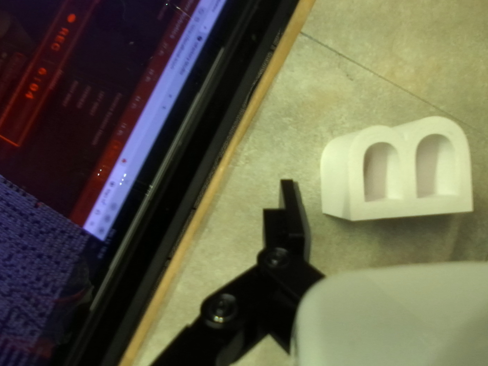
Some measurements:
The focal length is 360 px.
What width must the gripper clear to close on the white two-hollowed block near (x=344, y=176)? A rough figure will do.
4 cm
Ranking the white two-hollowed block near (x=344, y=176) and the screen near (x=59, y=101) by distance from the camera, which comes out farther?
the screen
